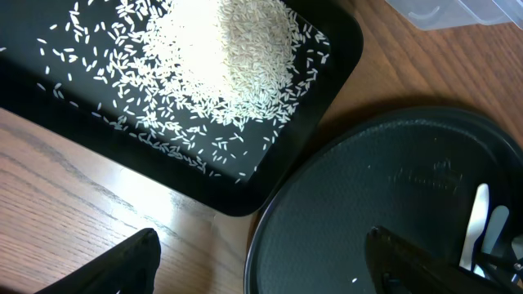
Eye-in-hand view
> Please find the distance between the black tray at <28, 16> and the gripper's fingertips. (in mm) Just the number.
241
